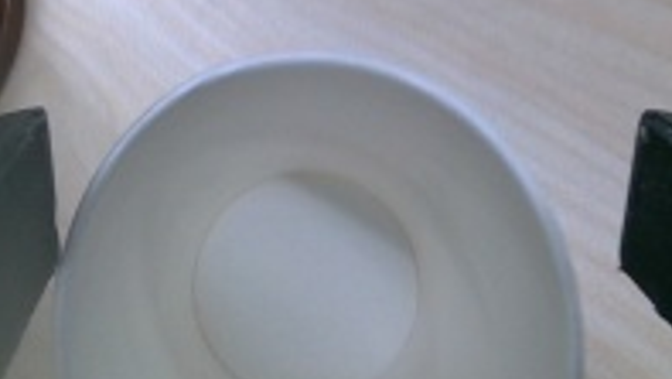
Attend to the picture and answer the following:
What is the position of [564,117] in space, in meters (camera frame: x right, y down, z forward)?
(0.055, -0.018, 0.184)

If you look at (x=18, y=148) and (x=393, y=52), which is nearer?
(x=18, y=148)

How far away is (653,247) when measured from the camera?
99 millimetres

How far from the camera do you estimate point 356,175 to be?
0.565 ft

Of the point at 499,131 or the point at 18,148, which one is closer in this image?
the point at 18,148

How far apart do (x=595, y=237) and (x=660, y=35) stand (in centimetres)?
5.3

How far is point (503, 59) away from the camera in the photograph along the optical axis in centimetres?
18.5

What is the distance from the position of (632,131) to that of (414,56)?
0.182ft

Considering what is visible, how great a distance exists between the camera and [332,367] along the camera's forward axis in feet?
0.57

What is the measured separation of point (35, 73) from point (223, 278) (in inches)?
2.76

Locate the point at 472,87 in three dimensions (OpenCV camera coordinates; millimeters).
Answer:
(33, -26, 184)

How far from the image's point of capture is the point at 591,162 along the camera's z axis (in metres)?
0.18

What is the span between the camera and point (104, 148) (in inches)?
7.06

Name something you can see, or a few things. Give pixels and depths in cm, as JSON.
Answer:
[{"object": "cup", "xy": [305, 291], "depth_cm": 17.5}]

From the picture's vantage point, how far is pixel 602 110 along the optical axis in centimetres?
18.5

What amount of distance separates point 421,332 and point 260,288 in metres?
0.04

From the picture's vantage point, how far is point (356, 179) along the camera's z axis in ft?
0.57
